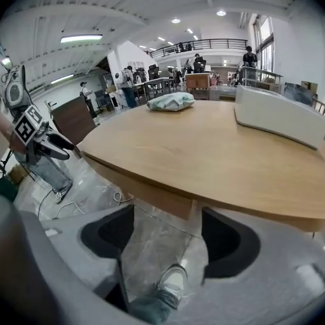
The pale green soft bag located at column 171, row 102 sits 299mm from the camera.
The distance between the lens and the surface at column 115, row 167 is 165mm.
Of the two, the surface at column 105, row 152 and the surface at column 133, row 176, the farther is the surface at column 105, row 152.
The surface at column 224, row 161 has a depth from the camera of 118mm.
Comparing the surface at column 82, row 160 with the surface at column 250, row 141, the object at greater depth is the surface at column 82, row 160.
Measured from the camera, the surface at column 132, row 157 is 162mm away.
